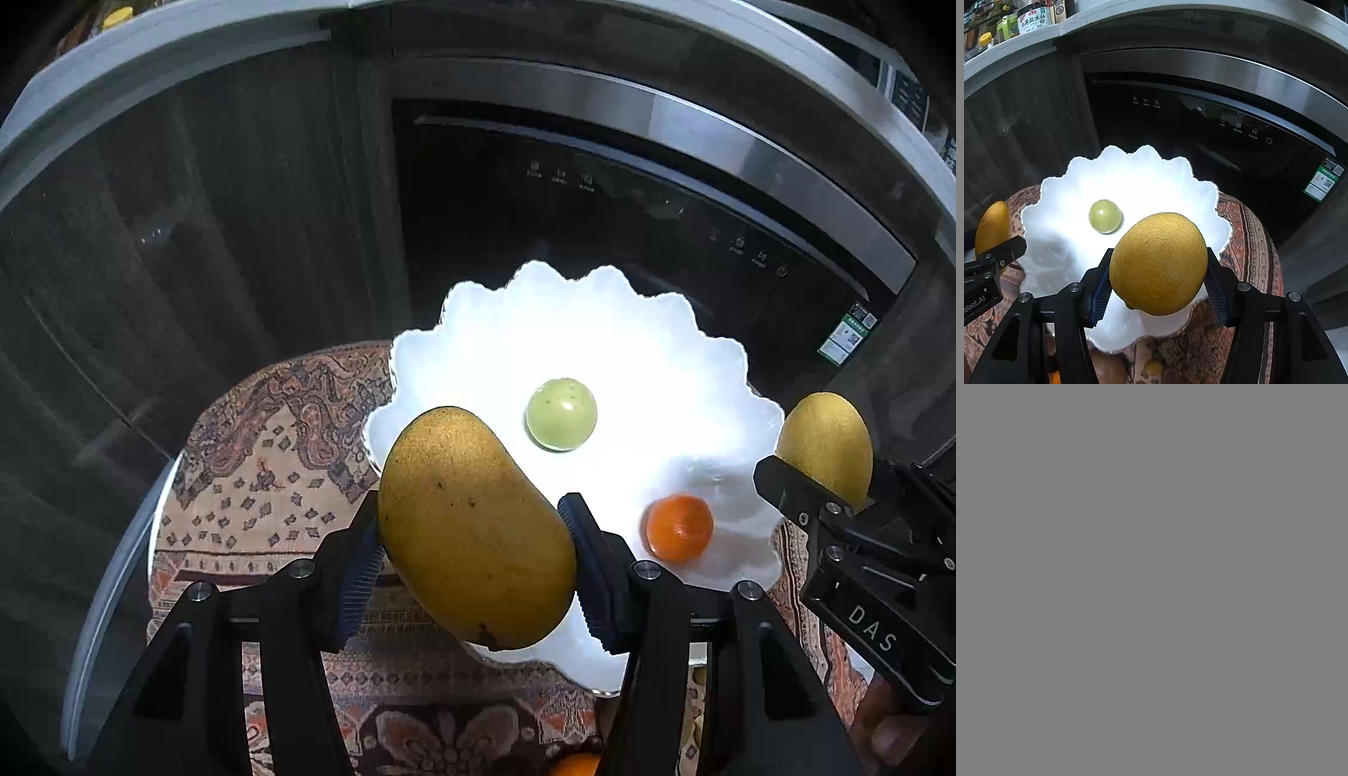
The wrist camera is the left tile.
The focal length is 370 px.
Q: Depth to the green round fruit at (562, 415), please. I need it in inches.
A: 9.0
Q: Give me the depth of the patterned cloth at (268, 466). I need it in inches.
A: 9.7
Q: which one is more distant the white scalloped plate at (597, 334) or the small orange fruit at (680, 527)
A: white scalloped plate
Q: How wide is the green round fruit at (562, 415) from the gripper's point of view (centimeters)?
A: 4.9
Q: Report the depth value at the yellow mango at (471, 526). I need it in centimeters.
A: 8.8
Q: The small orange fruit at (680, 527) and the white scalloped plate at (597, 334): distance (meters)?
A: 0.162
